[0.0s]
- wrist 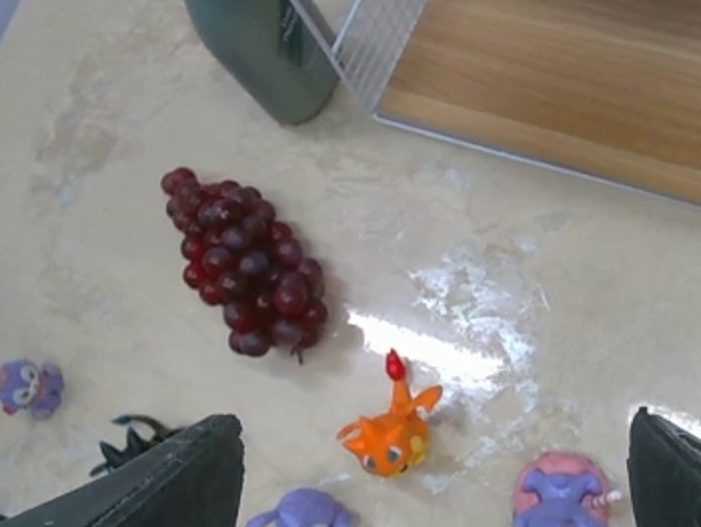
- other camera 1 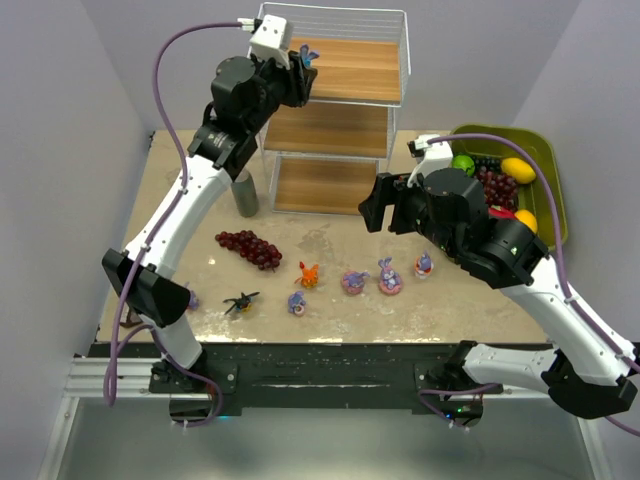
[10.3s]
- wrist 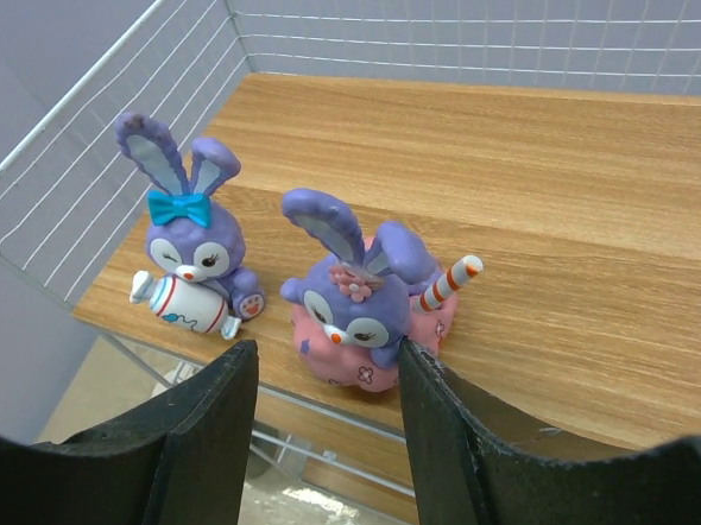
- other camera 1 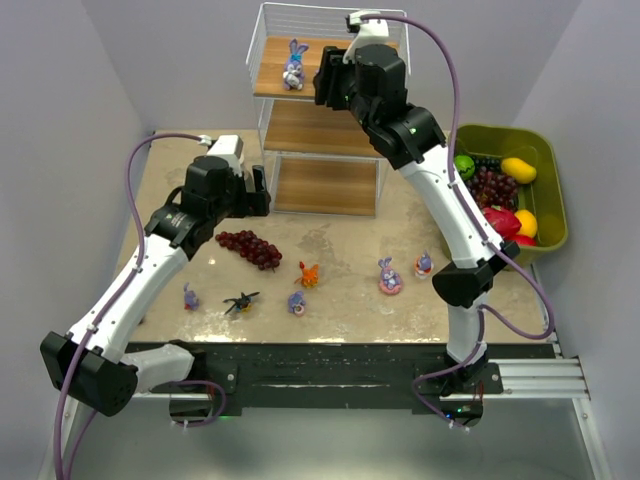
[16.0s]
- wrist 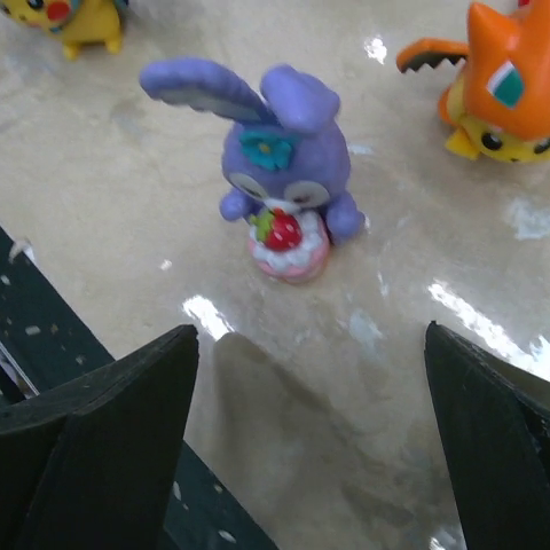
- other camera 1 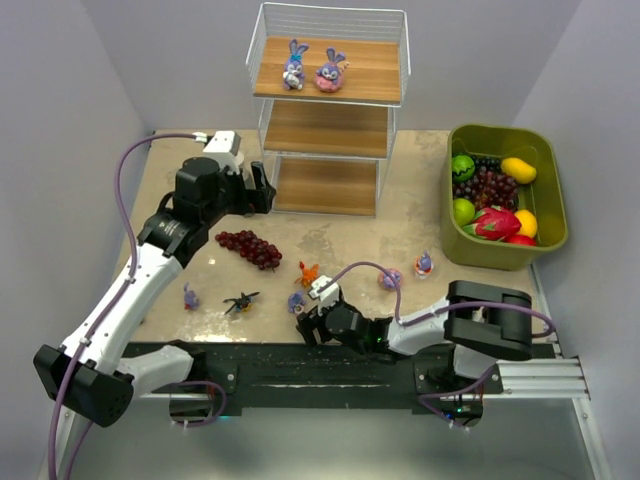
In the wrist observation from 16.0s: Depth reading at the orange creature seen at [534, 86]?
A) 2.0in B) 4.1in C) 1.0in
B)
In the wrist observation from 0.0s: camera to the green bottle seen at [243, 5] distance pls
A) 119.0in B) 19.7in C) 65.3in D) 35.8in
B)
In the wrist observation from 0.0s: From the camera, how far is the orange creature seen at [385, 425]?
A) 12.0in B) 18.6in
B)
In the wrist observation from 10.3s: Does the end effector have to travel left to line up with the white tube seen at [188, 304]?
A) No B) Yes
B)
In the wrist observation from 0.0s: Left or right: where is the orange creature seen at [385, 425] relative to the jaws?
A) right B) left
B)
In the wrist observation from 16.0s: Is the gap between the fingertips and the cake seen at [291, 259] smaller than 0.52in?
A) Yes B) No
B)
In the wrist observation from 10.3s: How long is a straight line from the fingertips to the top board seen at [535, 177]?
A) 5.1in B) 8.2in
A)
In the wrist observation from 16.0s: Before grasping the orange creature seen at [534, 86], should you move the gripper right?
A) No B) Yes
B)
